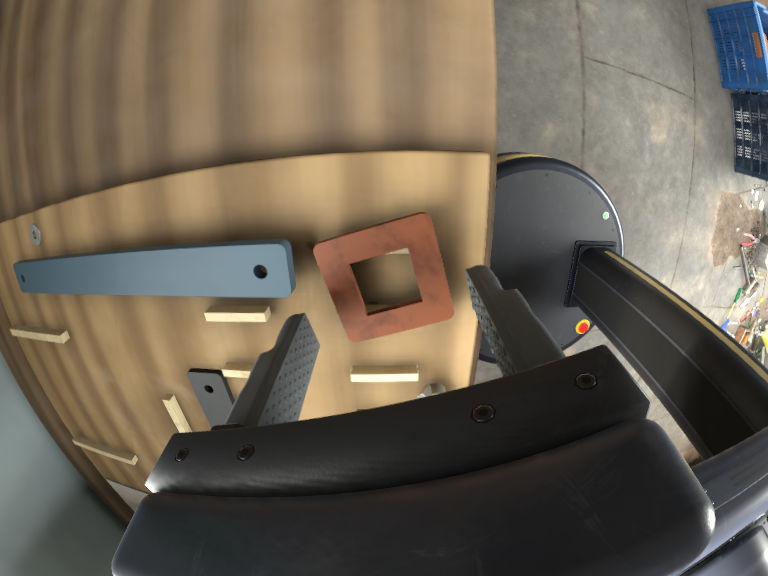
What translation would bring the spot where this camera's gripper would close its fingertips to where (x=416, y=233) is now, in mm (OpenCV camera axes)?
(13, -35, 0)

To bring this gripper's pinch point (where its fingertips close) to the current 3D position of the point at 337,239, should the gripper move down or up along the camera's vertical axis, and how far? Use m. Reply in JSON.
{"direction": "up", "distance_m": 0.033}

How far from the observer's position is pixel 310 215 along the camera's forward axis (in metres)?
0.166

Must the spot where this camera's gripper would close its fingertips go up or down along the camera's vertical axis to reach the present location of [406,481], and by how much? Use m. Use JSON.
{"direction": "down", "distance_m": 0.022}

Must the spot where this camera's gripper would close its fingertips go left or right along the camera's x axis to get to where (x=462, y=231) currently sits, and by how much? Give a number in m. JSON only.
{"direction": "right", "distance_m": 0.038}

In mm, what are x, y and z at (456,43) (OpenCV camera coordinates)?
(37, -125, 140)

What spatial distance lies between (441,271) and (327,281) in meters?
0.056

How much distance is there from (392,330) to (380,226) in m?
0.056

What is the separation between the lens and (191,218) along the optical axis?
0.166m

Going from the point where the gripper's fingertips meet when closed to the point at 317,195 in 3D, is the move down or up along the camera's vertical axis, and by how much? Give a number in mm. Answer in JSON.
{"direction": "up", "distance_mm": 55}

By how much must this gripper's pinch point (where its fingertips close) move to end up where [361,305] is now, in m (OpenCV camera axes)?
(-0.013, -0.001, 0.016)

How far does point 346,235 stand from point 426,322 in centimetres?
6.1

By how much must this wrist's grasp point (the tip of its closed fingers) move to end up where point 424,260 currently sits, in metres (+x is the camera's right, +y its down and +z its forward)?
(0.017, -0.023, 0.006)

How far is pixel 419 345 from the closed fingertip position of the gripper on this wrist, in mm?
52

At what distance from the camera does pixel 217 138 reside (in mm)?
161

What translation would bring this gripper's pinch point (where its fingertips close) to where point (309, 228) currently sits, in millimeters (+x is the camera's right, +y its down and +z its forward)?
(-40, -40, 13)

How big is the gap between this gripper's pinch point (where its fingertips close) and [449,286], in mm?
43

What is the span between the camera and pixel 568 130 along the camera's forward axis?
0.868 meters

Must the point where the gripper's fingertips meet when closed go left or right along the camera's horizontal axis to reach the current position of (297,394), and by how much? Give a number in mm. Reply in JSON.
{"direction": "left", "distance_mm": 35}

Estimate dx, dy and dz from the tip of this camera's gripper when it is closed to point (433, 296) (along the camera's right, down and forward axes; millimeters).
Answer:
(23, -6, 14)
